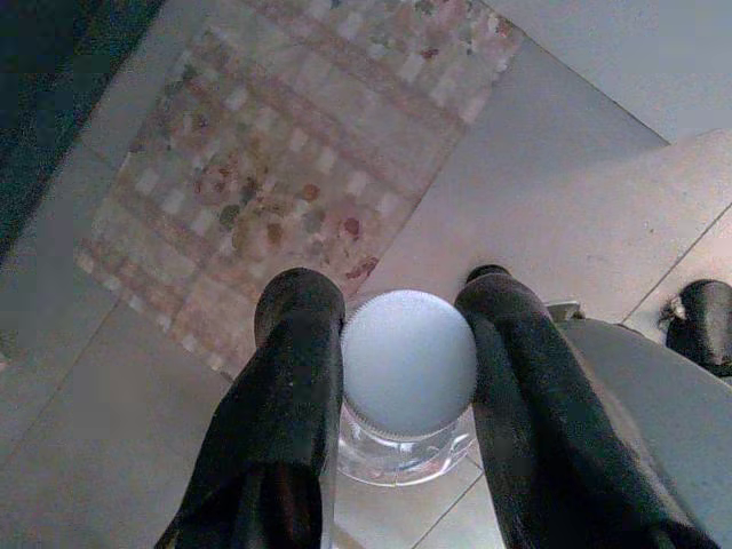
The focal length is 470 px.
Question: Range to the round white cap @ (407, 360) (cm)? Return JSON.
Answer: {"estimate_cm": 8.7}

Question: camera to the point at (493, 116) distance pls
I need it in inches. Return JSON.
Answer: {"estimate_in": 24.7}

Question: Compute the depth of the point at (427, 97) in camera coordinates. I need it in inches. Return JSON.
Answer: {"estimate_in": 25.0}

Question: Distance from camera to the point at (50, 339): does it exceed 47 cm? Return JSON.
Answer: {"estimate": true}

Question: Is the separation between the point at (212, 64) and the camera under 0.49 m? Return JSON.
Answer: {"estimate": false}

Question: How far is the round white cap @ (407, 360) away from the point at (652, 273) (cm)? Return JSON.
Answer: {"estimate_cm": 64.5}

